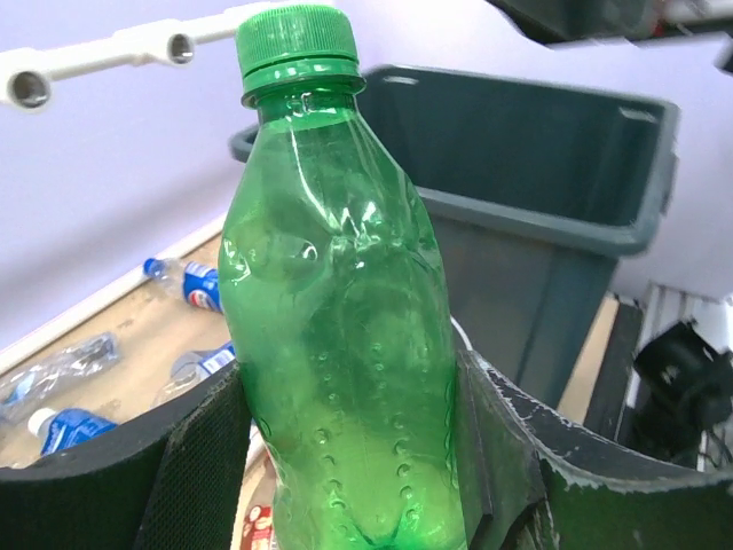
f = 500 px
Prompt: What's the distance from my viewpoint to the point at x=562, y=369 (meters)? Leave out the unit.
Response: 0.374

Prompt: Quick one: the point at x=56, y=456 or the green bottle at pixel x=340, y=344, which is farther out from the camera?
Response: green bottle at pixel x=340, y=344

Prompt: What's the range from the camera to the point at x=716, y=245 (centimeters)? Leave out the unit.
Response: 69.3

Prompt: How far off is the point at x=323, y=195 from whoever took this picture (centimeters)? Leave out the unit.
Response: 11.8

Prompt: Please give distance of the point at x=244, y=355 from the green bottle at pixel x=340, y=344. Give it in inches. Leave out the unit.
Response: 1.1

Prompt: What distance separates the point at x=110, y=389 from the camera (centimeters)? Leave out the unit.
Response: 64.6

